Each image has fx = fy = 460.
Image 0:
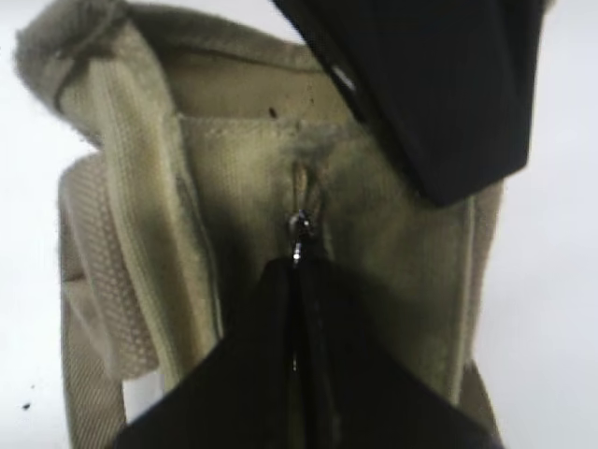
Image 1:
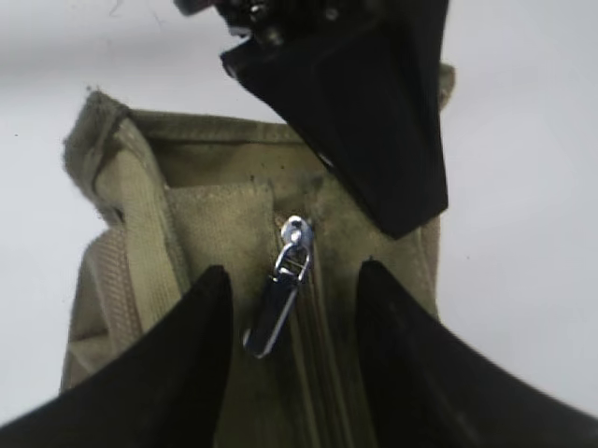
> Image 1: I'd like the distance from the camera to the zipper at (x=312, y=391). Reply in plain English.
The camera is separated from the zipper at (x=312, y=391) by 12.3 cm.
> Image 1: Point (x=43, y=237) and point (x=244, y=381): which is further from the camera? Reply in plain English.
Of point (x=43, y=237) and point (x=244, y=381), the more remote from the camera is point (x=43, y=237).
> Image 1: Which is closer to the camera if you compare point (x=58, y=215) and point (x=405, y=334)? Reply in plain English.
Point (x=58, y=215) and point (x=405, y=334) differ in depth, and the closer of them is point (x=405, y=334).
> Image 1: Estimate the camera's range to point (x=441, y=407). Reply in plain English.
The camera sees point (x=441, y=407) at a depth of 6.2 cm.
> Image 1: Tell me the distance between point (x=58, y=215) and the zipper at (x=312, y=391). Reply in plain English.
The distance of point (x=58, y=215) from the zipper at (x=312, y=391) is about 23.8 cm.
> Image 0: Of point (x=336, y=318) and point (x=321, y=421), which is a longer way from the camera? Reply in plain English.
In terms of distance to the camera, between point (x=336, y=318) and point (x=321, y=421) the larger belongs to point (x=336, y=318).
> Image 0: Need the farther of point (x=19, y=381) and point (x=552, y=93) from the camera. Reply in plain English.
Checking point (x=19, y=381) against point (x=552, y=93), the farther from the camera turns out to be point (x=552, y=93).
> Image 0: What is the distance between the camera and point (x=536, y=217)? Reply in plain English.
In camera coordinates, point (x=536, y=217) has a depth of 28.5 cm.
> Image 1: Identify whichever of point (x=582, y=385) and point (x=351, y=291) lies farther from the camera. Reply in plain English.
Of point (x=582, y=385) and point (x=351, y=291), the one sitting further away is point (x=582, y=385).
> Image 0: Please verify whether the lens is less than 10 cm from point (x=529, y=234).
Nope
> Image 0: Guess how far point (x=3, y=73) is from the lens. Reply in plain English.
The range from the camera to point (x=3, y=73) is 25.9 cm.
